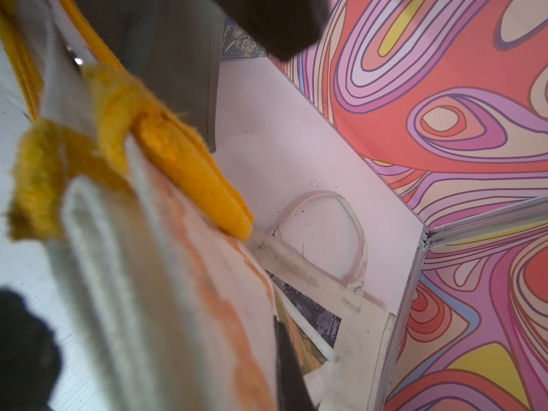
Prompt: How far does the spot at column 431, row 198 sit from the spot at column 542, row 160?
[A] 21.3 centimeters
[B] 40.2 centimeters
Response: A

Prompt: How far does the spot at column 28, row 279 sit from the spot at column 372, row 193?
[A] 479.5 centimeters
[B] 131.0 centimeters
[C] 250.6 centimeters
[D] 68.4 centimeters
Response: D

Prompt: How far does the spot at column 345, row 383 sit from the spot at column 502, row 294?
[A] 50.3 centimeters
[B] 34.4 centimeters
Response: B

